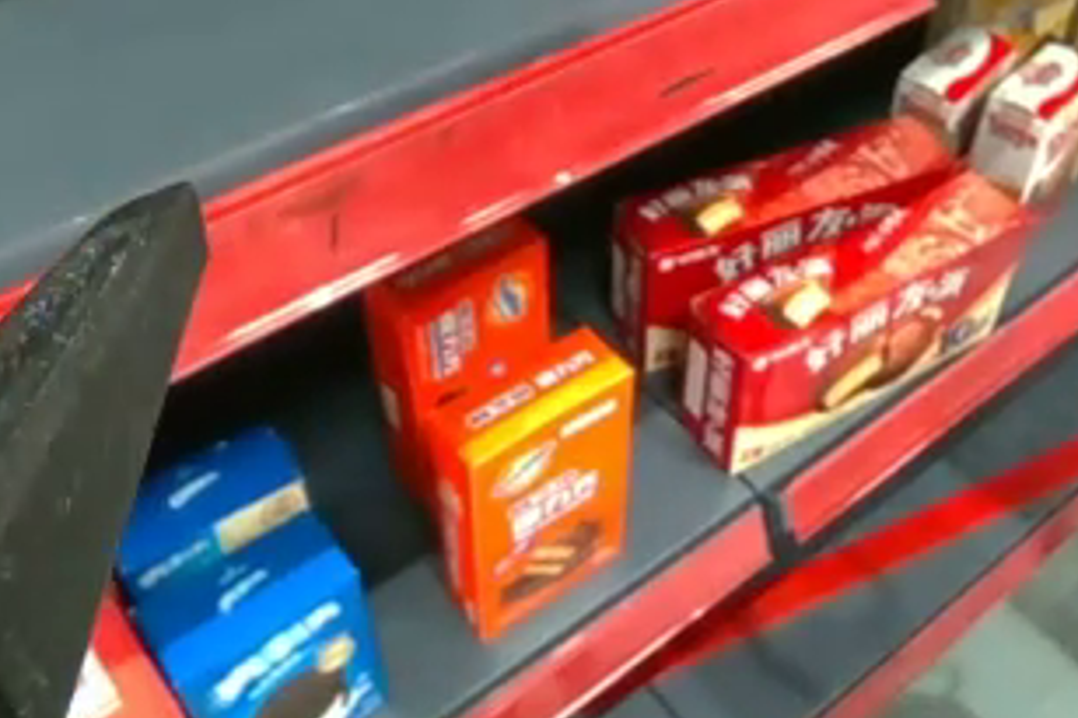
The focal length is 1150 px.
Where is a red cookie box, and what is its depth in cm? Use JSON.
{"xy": [785, 201], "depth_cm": 75.4}
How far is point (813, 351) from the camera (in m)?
0.713
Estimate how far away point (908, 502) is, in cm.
114.8
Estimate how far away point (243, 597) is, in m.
0.545
